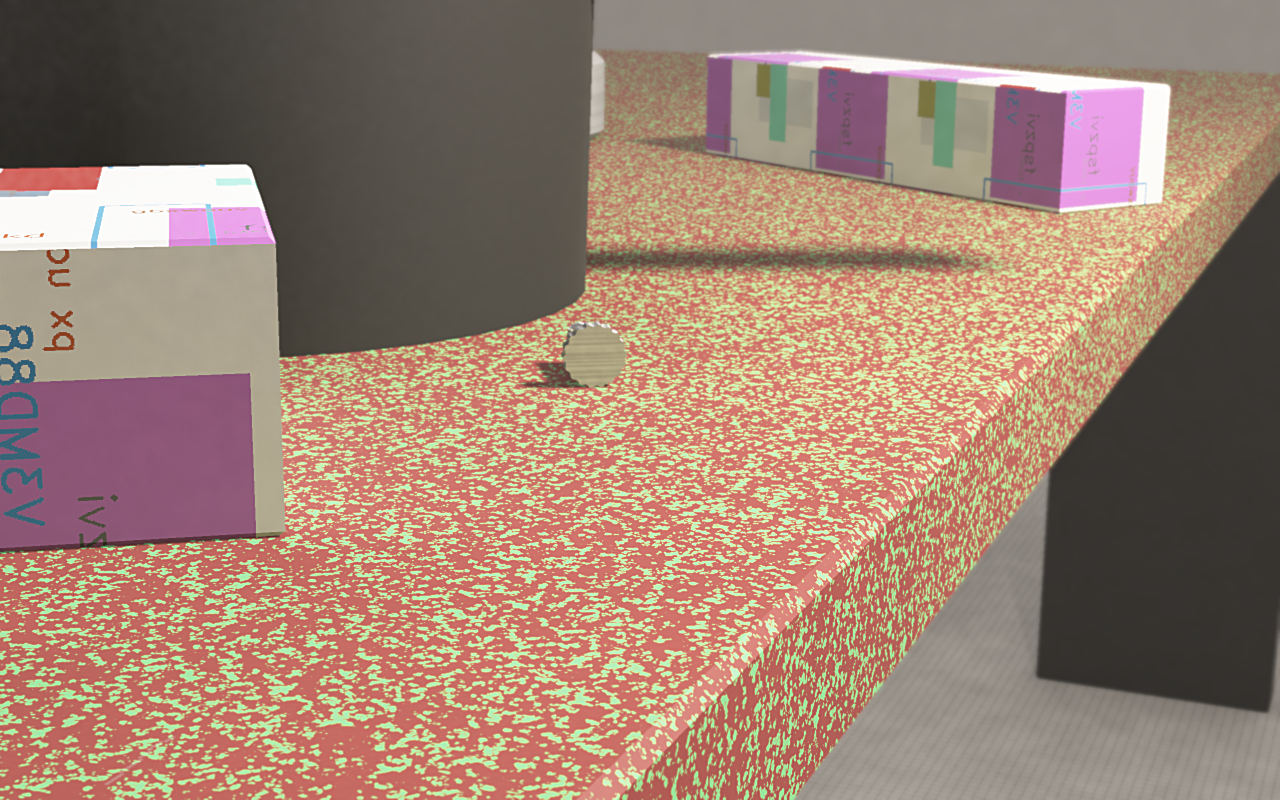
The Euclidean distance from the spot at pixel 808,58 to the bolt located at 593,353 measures 38.1 cm.
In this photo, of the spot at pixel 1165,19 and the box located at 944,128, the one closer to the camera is the box located at 944,128.
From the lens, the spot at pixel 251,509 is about 27.0 cm away.
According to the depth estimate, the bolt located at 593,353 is 36.1 cm from the camera.
